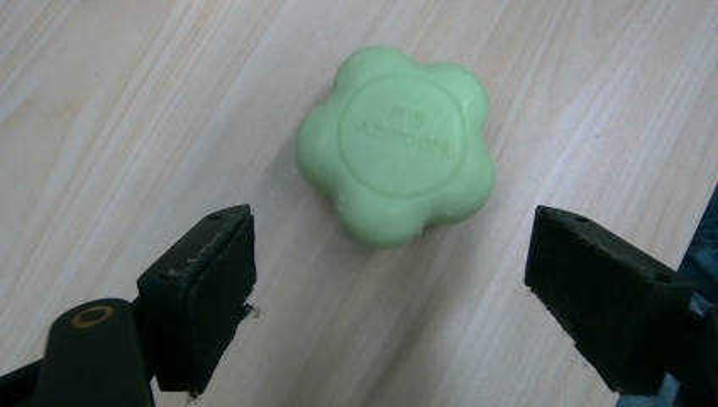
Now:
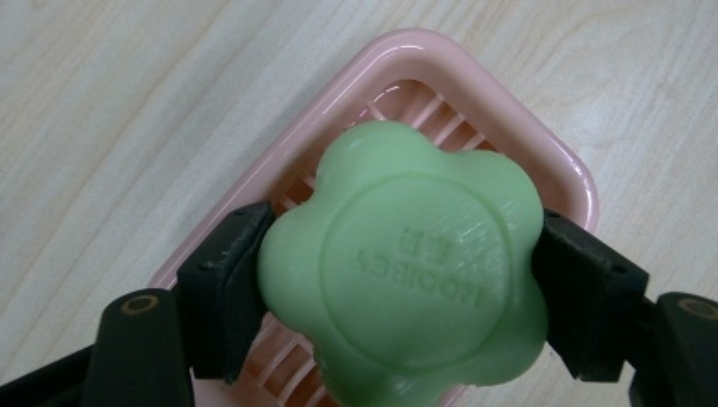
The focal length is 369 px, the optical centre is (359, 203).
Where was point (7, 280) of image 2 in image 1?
out of view
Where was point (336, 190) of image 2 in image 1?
moved
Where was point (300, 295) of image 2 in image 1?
moved
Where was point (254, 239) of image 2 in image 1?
on the gripper
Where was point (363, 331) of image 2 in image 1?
moved
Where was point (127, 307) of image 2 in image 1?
on the gripper
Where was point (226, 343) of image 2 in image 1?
on the gripper
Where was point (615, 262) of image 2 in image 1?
on the gripper
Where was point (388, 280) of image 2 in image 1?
moved
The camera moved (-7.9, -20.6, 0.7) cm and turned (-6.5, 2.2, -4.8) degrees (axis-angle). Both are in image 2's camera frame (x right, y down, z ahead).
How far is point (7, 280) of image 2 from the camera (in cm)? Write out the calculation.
In image 1: out of view, so can't triangulate
Depth ≈ 13.0 cm
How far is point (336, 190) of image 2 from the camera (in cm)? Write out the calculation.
In image 1: it moved, so can't triangulate
Depth ≈ 7.5 cm
